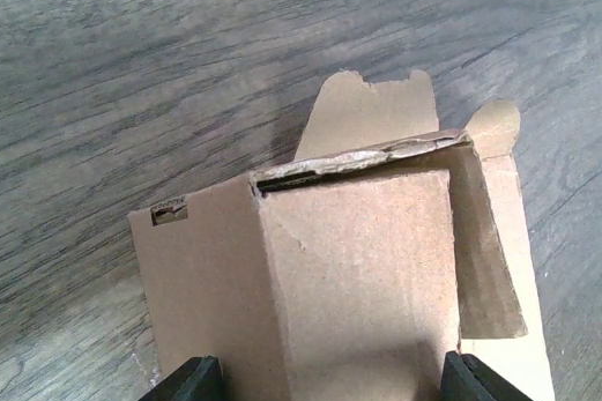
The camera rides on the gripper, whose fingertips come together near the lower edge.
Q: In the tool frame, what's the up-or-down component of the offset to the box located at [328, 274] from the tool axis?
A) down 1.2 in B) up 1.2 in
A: B) up 1.2 in
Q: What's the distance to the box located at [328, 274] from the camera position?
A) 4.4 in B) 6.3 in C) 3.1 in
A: C) 3.1 in
